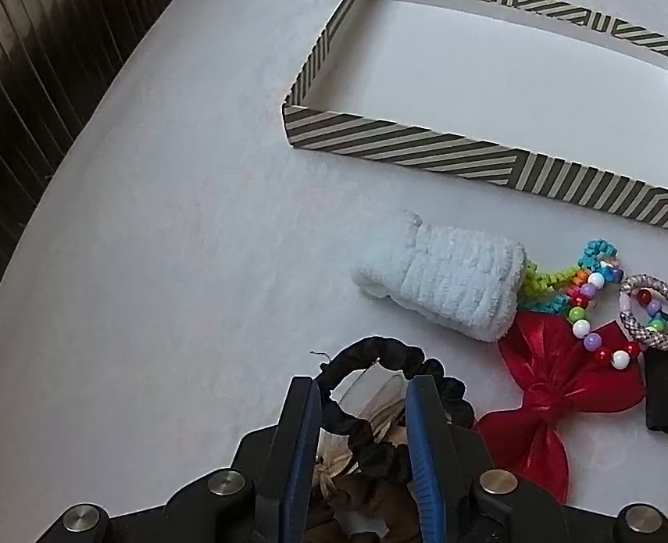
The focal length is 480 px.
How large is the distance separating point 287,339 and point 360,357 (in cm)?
5.8

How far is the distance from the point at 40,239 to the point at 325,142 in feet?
0.677

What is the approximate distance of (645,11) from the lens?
0.383 metres

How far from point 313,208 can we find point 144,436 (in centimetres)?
16.2

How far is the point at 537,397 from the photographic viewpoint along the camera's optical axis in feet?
0.662

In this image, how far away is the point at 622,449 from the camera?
20.4 centimetres

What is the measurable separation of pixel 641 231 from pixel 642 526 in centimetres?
27.1

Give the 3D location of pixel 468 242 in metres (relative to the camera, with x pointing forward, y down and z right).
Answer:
(0.223, -0.014, 0.064)

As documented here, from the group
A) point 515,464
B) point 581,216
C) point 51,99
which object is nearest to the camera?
point 515,464

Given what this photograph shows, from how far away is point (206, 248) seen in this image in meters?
0.277

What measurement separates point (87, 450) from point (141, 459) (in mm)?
33

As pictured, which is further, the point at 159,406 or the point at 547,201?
the point at 547,201

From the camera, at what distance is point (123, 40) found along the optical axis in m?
0.513

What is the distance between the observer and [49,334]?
0.252m

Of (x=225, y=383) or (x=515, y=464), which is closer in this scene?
(x=515, y=464)

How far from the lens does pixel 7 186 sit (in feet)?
1.243

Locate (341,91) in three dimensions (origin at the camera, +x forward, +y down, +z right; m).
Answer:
(0.342, -0.135, 0.004)

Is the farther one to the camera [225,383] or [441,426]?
[225,383]

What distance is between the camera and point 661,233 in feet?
0.883

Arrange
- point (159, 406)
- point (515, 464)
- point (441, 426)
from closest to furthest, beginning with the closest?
1. point (441, 426)
2. point (515, 464)
3. point (159, 406)

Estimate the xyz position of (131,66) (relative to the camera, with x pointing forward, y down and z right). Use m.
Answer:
(0.376, -0.181, -0.183)

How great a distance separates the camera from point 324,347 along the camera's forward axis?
24.4cm

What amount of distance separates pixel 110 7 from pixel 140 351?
453mm
